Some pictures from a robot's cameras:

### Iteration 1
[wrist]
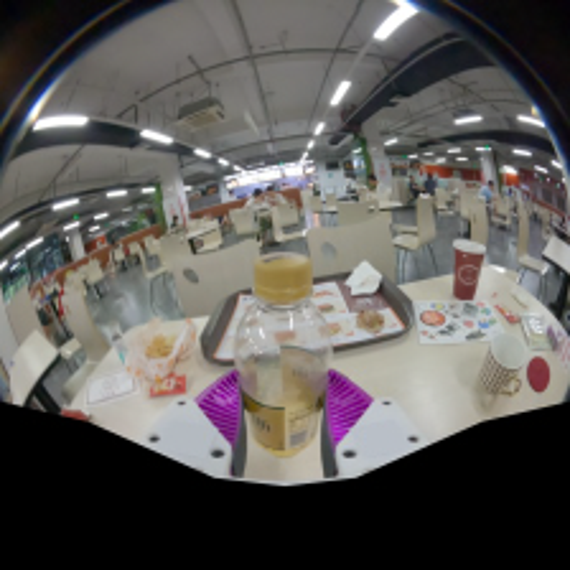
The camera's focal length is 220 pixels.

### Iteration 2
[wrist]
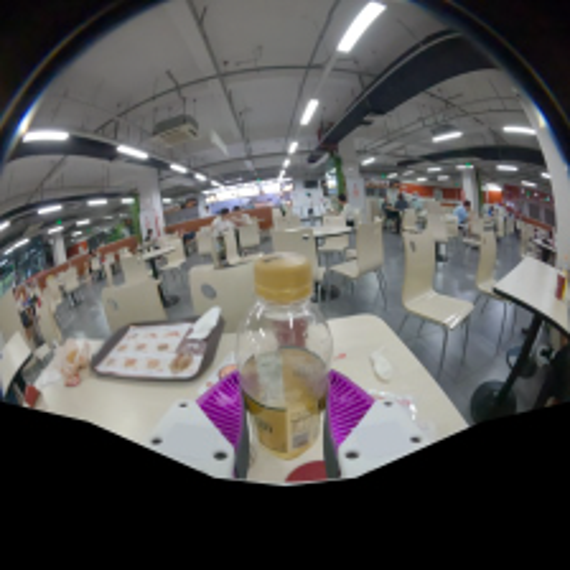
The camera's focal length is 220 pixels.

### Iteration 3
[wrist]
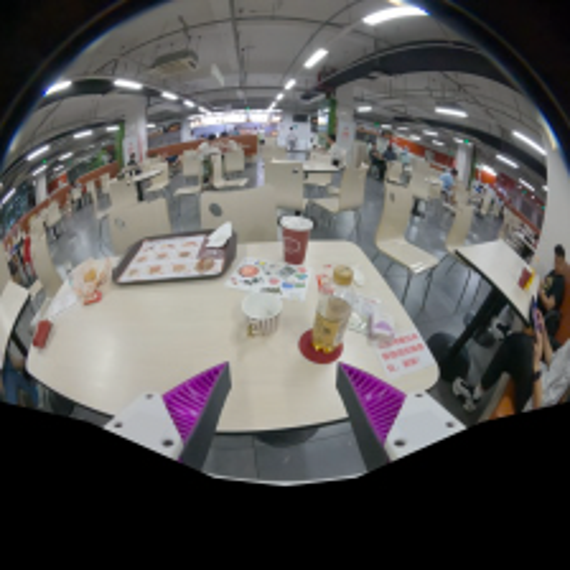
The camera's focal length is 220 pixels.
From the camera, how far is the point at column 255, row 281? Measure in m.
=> 0.586 m
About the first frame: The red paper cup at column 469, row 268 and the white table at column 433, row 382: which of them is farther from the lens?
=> the red paper cup
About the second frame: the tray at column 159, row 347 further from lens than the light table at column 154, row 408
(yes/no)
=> yes
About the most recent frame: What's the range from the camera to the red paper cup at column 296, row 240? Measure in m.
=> 0.601 m
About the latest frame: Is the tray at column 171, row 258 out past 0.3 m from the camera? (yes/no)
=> yes
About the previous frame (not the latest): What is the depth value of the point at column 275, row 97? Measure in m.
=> 3.317 m
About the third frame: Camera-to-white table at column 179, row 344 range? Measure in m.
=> 0.412 m
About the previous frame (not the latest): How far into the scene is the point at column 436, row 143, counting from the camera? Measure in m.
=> 4.595 m
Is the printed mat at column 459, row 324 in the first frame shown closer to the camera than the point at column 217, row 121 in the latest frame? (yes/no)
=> yes
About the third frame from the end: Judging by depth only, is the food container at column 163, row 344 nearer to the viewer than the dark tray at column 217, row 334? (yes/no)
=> yes
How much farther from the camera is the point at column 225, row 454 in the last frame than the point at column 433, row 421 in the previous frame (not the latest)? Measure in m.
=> 0.548 m
